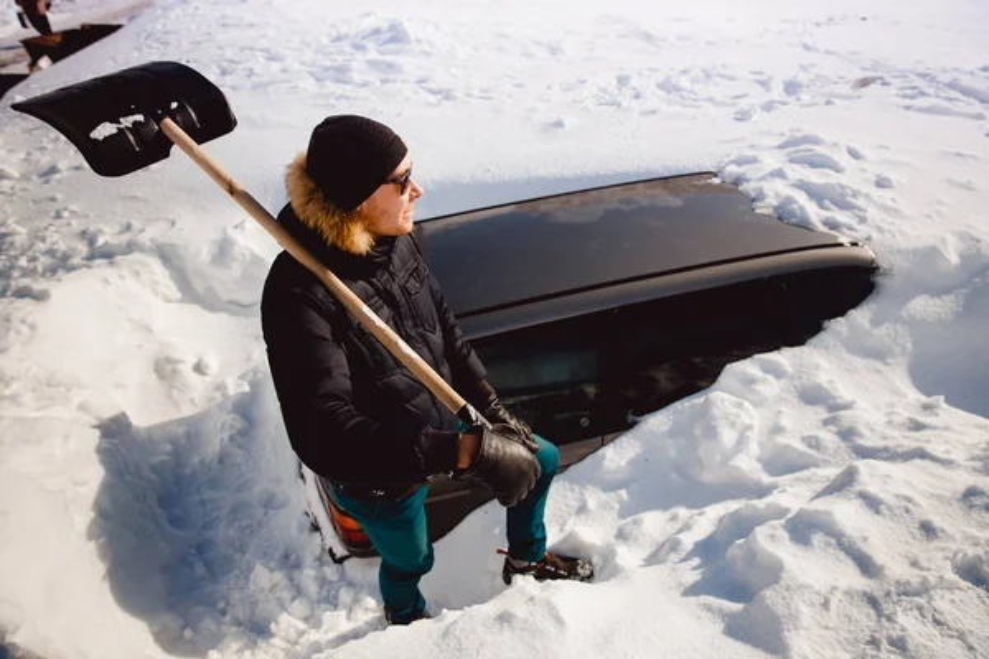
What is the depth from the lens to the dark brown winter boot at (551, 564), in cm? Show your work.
Edges: (503, 568), (593, 568)
Actual size parallel to the image plane ≈ 35.0 cm
Size in the image = 593 − 503 = 90 px
Focal length ≈ 610 px
Depth = focal length × actual size / size in the image = 610 × 35.0 / 90 = 237.2 cm
